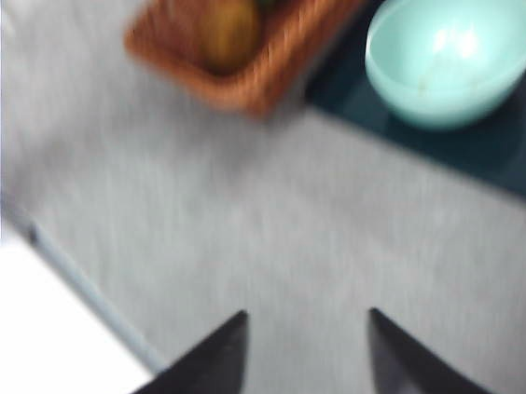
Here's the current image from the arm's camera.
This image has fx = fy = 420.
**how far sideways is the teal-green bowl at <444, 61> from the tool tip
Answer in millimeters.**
Right by 120mm

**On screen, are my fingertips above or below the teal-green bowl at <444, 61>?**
Below

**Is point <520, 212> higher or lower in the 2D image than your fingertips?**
Higher

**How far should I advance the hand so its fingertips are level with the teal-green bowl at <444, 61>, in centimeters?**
28.7cm

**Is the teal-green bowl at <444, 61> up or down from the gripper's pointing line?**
Up

